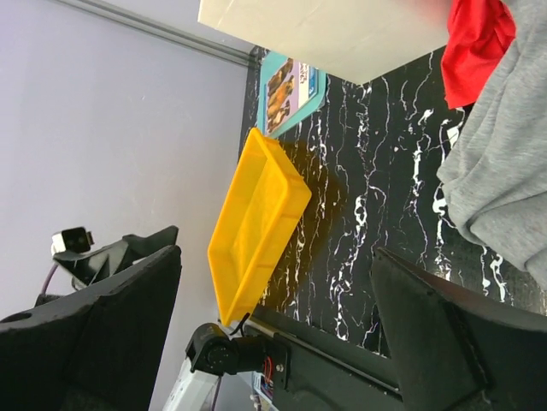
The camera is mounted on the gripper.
Tell me whether the red cloth at [481, 25] needs to go down or up in the image to reach the grey knit garment at [492, 175]. -> Down.
Which way, right or left, should the red cloth at [481, 25] be shifted to be centred horizontally in the image? -> Left.
Gripper needs clearance from the grey knit garment at [492, 175]. Right or left? -> Left.
Does pushing the gripper 9.2 cm ahead make its fingertips overshoot the red cloth at [481, 25]? -> No.
